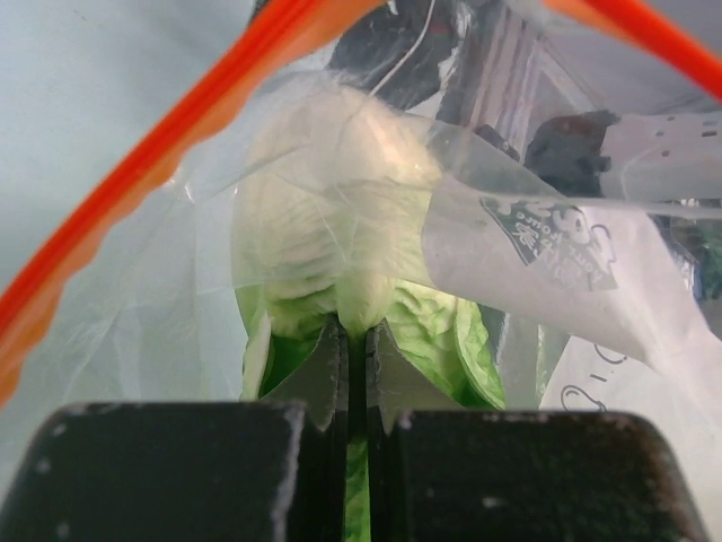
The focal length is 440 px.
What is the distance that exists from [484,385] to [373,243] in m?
0.065

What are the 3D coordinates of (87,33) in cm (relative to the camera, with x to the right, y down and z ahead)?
(-17.7, -15.1, 28.4)

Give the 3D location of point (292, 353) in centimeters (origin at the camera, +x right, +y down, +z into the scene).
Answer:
(-2.1, 2.6, 13.6)

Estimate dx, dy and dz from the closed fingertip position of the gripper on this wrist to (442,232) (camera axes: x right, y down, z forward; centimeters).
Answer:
(3.1, -3.1, 1.1)

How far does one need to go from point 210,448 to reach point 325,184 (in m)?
0.113

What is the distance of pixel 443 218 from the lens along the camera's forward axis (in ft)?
0.532

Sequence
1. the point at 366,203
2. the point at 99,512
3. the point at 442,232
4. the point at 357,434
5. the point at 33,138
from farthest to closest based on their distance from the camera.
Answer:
the point at 33,138 > the point at 442,232 > the point at 366,203 > the point at 357,434 > the point at 99,512

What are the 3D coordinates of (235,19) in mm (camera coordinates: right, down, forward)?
(-99, -195, 347)

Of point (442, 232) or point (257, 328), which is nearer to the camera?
point (257, 328)

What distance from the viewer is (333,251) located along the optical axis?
0.135 m

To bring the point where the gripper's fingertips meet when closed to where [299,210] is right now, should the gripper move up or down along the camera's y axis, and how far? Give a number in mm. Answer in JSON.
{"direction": "up", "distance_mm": 36}

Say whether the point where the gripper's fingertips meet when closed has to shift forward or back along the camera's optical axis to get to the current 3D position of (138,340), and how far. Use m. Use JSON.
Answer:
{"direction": "forward", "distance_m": 0.126}

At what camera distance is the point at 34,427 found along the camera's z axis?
241mm

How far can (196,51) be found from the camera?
12.79 inches

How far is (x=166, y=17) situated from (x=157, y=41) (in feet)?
0.071

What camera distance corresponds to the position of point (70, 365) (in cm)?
25.3

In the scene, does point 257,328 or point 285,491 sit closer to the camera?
point 285,491

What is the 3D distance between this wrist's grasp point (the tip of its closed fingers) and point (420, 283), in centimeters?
2.5

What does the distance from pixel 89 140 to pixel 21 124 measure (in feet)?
0.110

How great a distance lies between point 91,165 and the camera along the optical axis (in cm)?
27.4

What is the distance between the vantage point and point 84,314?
0.858 ft

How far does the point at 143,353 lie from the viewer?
27.5 cm

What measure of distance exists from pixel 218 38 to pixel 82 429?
14.46 inches

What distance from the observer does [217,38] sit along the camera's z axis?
33.6 cm

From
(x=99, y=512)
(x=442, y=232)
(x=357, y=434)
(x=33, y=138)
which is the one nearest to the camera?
(x=99, y=512)

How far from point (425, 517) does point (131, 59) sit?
0.349 m

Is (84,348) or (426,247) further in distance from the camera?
(84,348)
